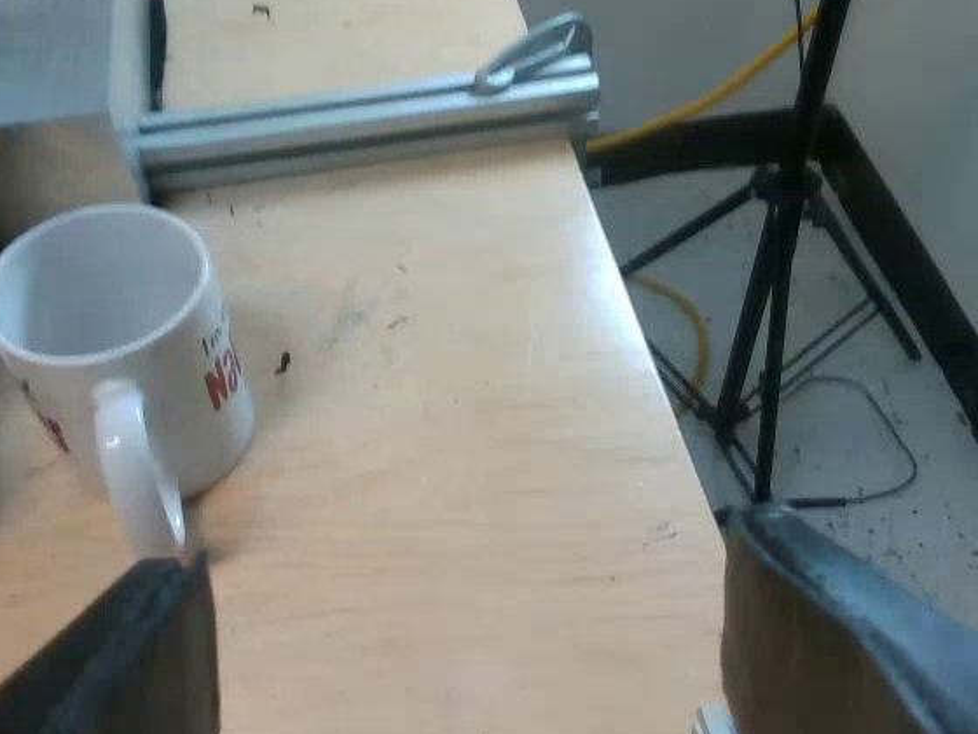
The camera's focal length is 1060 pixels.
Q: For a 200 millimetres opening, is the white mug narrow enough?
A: yes
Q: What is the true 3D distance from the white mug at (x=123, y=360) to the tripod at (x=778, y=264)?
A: 857 millimetres
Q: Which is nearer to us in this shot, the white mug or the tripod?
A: the white mug
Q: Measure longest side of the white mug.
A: 119 millimetres
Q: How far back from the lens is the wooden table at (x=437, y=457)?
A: 444 millimetres
